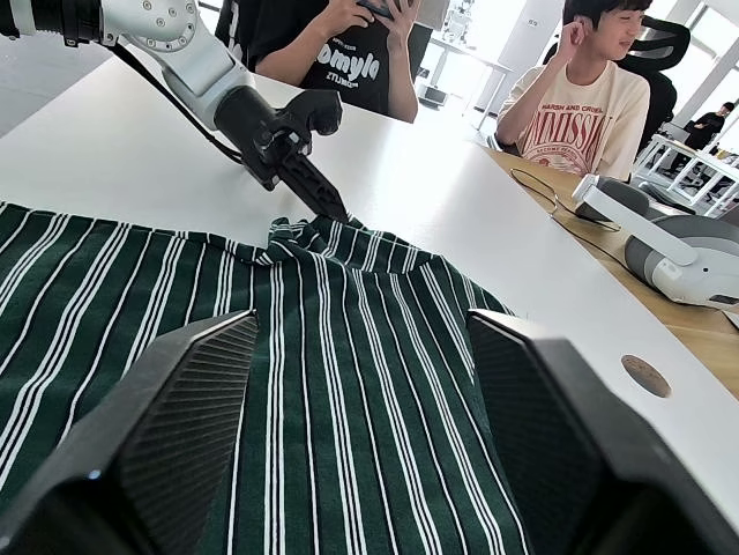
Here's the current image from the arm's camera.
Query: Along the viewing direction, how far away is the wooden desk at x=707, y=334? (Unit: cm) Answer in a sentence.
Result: The wooden desk at x=707, y=334 lies at roughly 44.6 centimeters from the camera.
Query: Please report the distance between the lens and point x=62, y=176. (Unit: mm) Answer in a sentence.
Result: Point x=62, y=176 sits 278 millimeters from the camera.
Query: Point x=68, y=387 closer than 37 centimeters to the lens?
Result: yes
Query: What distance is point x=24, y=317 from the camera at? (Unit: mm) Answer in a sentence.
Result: Point x=24, y=317 sits 183 millimeters from the camera.
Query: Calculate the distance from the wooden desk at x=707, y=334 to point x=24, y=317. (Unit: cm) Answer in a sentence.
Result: The segment joining the wooden desk at x=707, y=334 and point x=24, y=317 has a length of 67.1 centimeters.
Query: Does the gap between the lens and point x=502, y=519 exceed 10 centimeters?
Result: yes
